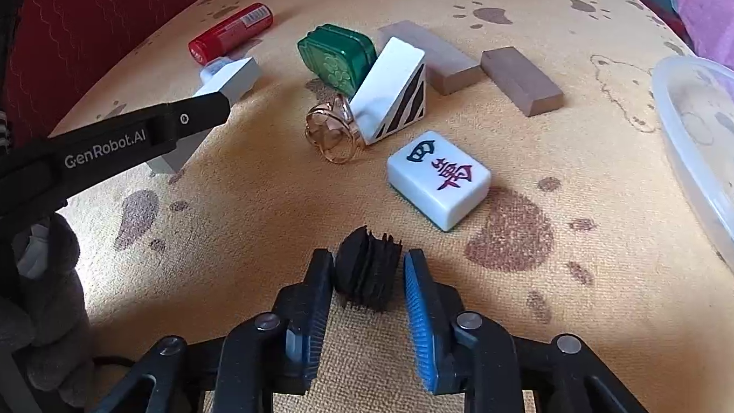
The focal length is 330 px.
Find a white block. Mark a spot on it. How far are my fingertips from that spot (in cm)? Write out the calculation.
Where the fingertips would meet: at (373, 264), depth ≈ 12.9 cm
White block: at (442, 180), depth ≈ 13.7 cm
Ahead = object depth - fingertip depth = 13.7 - 12.9 = 0.8 cm
Right of the fingertips ≈ 2.9 cm
Down from the fingertips ≈ -3.3 cm
Straight-line distance = sqrt(ahead^2 + right^2 + down^2) = sqrt(0.8^2 + 2.9^2 + (-3.3)^2) = 4.5 cm
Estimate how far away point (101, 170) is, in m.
0.08
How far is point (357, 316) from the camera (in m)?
0.12
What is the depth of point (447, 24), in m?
0.28
